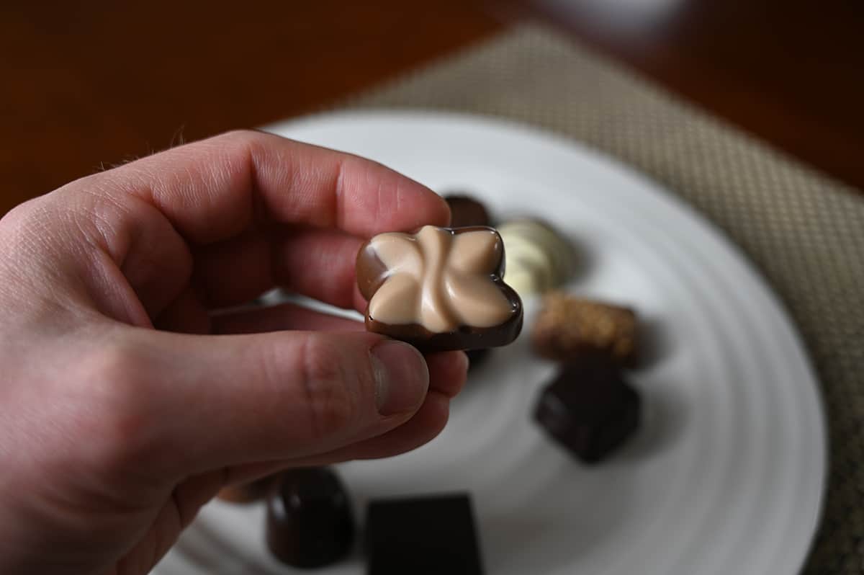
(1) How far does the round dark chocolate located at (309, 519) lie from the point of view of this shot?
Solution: about 27.3 cm
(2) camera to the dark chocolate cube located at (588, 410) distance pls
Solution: about 30.2 cm
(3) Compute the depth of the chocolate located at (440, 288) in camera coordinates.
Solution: about 22.4 cm
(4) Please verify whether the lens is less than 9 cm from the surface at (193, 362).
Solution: no
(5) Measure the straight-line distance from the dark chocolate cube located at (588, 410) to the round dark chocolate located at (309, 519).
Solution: about 8.6 cm
